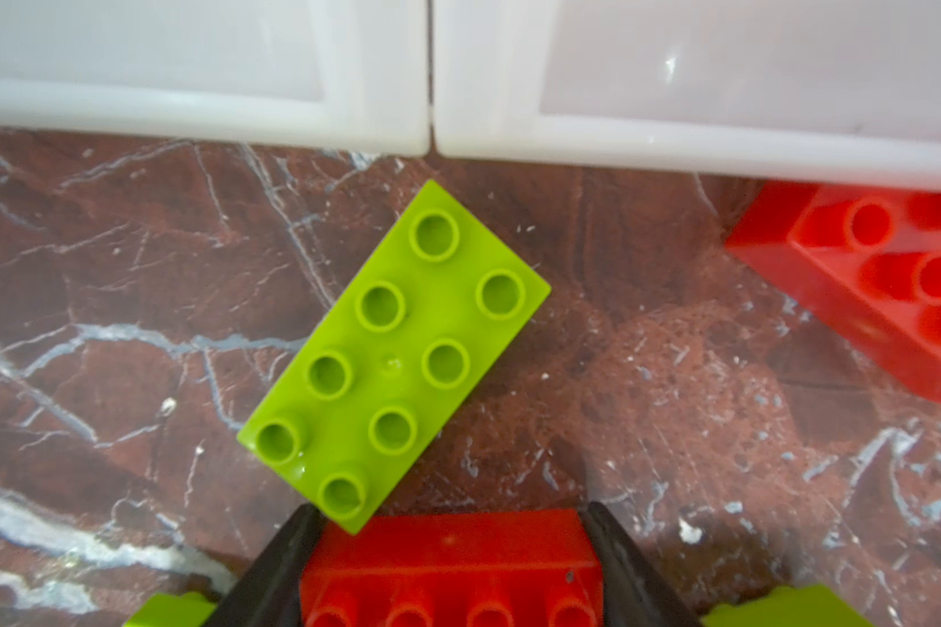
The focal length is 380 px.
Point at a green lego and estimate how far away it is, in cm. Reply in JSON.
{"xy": [441, 296], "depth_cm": 7.5}
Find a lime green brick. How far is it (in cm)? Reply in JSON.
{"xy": [801, 619], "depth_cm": 9.0}
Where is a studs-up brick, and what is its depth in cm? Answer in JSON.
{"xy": [883, 258], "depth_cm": 7.5}
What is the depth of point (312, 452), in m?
0.08
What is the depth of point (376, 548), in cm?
8.6
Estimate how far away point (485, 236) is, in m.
0.07
